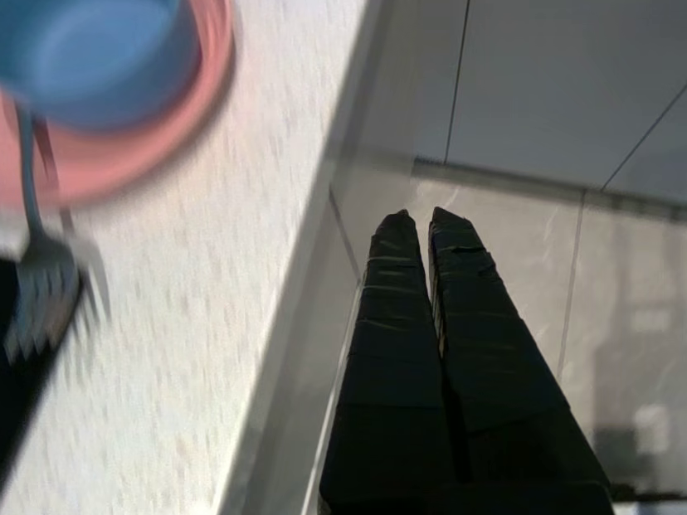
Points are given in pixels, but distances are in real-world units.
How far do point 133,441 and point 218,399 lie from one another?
0.042m

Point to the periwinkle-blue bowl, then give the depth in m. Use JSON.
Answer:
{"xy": [71, 33], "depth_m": 0.314}

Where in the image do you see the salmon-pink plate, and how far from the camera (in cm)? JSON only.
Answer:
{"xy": [112, 150], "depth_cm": 29.3}

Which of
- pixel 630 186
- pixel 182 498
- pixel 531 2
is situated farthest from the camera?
pixel 630 186

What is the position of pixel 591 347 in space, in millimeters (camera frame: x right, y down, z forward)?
(490, 178, 1050)

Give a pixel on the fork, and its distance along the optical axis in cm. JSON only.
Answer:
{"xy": [39, 264], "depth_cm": 27.8}

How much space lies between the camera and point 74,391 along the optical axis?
259 mm

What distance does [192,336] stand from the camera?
26.4 centimetres

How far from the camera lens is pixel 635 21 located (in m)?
0.647

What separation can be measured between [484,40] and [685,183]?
50.0cm

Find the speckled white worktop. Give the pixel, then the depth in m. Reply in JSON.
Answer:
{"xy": [187, 283], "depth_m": 0.272}

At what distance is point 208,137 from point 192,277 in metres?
0.078

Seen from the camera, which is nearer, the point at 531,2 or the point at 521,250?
the point at 531,2

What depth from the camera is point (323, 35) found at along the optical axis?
30.9cm

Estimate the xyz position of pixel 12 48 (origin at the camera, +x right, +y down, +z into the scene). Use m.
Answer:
(-0.178, -0.113, 0.297)

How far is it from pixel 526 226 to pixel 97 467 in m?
1.026

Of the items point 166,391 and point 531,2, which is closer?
point 166,391

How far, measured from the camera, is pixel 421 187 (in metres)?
1.178

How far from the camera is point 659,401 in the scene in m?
1.008

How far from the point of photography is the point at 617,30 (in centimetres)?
66.7

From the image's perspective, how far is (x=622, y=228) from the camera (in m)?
1.104
